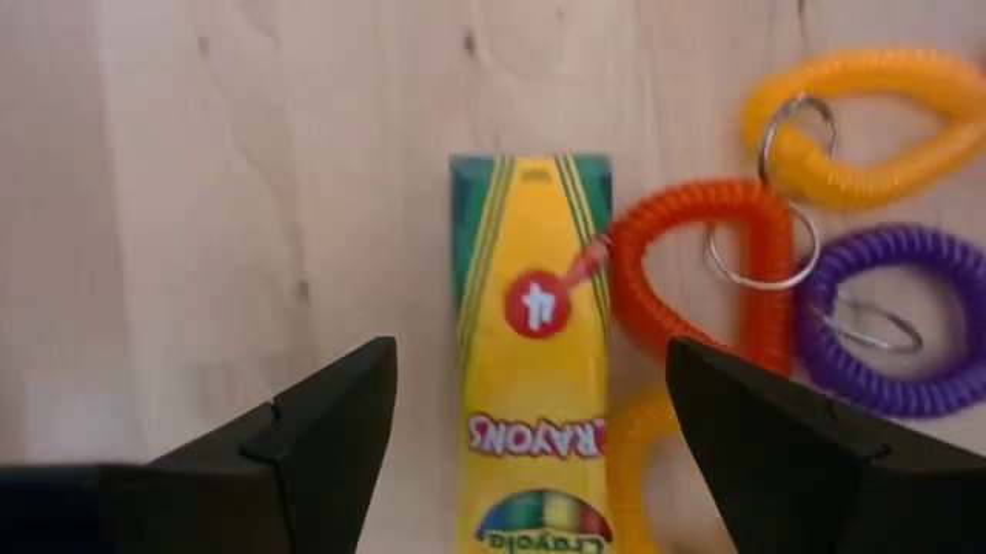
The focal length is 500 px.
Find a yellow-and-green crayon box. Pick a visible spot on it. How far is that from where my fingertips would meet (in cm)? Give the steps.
Where the fingertips would meet: pixel (538, 361), depth ~ 10.9 cm
Yellow-and-green crayon box: pixel (532, 202), depth ~ 10.6 cm
Ahead = object depth - fingertip depth = 10.6 - 10.9 = -0.3 cm
Right of the fingertips ~ -0.2 cm
Down from the fingertips ~ -3.4 cm
Distance = sqrt(ahead**2 + right**2 + down**2) = sqrt((-0.3)**2 + (-0.2)**2 + (-3.4)**2) = 3.4 cm
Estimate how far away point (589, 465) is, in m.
0.10
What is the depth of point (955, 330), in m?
0.13
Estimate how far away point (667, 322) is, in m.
0.12
